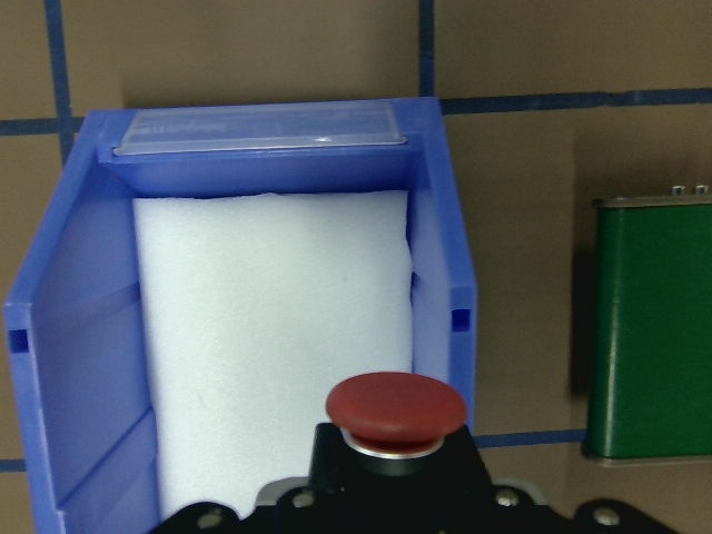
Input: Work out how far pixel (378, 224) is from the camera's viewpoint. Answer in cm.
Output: ~32.3 cm
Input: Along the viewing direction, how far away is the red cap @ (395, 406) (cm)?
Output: ~14.8 cm
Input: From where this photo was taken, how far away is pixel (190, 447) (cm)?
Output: ~34.3 cm
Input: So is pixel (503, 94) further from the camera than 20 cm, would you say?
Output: Yep
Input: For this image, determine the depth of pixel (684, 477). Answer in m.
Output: ~0.394 m
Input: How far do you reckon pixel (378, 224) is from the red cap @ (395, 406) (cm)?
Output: ~18.8 cm
